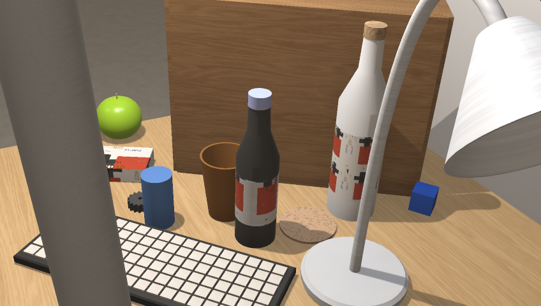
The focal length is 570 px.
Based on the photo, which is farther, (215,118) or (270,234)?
(215,118)

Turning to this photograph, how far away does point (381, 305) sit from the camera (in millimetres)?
712

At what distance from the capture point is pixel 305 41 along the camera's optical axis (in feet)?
2.732

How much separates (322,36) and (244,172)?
0.764ft

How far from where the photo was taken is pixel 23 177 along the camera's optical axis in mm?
948

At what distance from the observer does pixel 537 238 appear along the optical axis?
2.844ft

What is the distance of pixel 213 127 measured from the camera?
92.6cm

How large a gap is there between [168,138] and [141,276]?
0.384m

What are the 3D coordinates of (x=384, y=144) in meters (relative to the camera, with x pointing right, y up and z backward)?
(0.129, 0.010, -0.648)

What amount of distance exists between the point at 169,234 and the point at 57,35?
558 mm

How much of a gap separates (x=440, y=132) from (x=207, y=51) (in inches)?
25.07

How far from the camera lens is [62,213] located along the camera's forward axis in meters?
0.325

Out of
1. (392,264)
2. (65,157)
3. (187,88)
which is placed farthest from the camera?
(187,88)

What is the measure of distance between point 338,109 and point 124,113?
1.353 feet

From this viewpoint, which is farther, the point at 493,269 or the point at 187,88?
the point at 187,88

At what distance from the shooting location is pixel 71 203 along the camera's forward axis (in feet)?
1.063

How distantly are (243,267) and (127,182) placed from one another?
29.1 cm

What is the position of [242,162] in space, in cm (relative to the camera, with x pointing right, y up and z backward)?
(-3.8, -1.3, -75.5)

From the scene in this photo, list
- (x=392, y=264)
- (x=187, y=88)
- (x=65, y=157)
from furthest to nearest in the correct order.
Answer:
(x=187, y=88) > (x=392, y=264) > (x=65, y=157)

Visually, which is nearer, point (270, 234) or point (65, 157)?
point (65, 157)

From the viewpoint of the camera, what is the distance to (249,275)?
74.8 cm

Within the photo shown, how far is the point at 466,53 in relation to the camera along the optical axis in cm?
115.5

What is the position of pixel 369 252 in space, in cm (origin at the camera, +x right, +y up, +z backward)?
(13.7, -13.8, -79.6)
